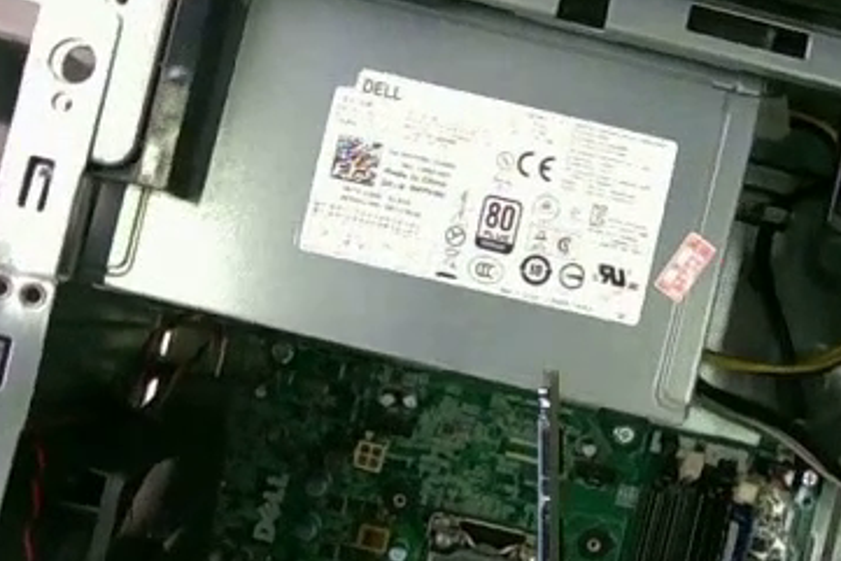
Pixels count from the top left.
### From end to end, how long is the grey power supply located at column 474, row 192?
11.3 cm

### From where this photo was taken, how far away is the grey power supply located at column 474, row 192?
20.6 cm

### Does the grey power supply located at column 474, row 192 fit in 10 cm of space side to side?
Yes

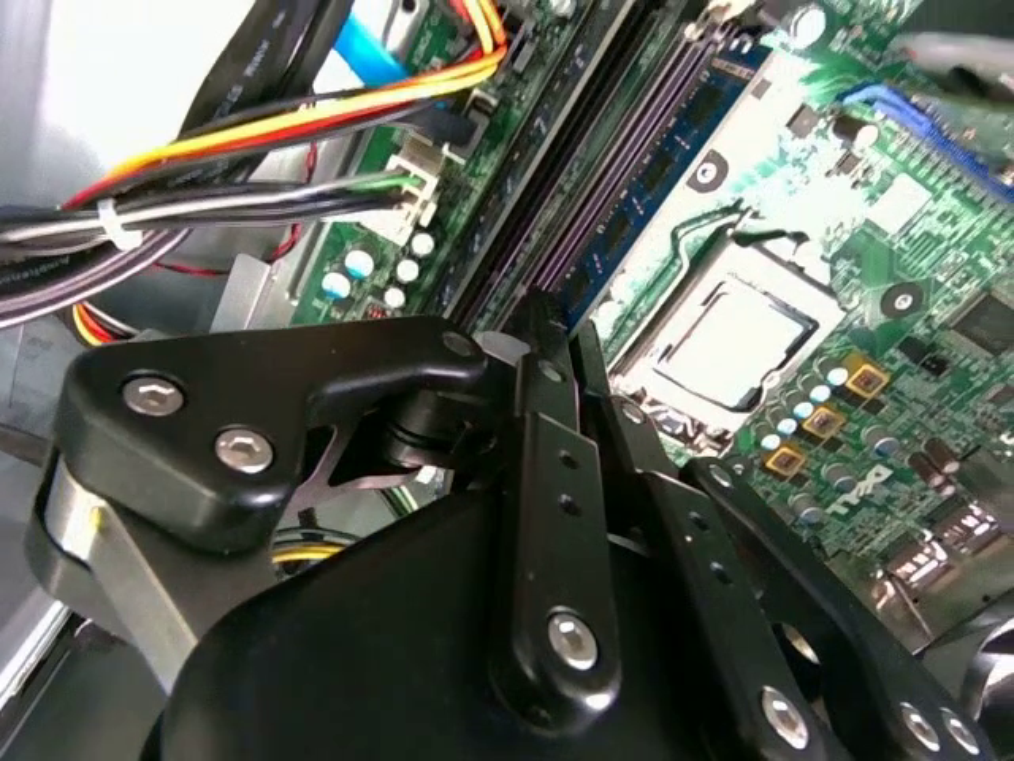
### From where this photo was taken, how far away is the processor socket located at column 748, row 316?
18.1 cm

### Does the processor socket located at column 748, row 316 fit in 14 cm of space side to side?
Yes

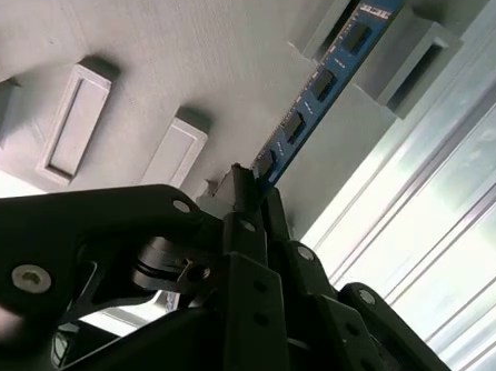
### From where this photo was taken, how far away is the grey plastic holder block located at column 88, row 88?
19.0 cm

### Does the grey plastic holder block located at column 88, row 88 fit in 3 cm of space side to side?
Yes

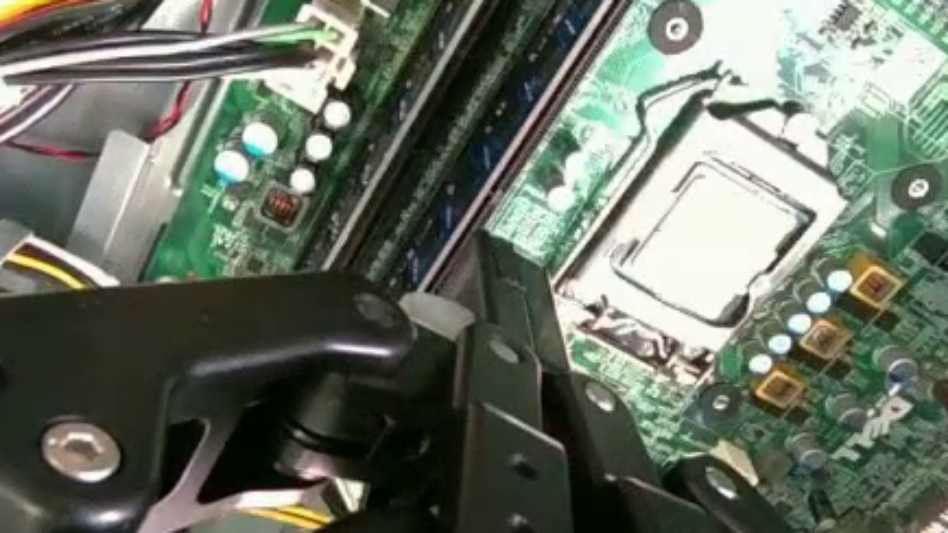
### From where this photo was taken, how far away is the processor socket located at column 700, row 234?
21.0 cm

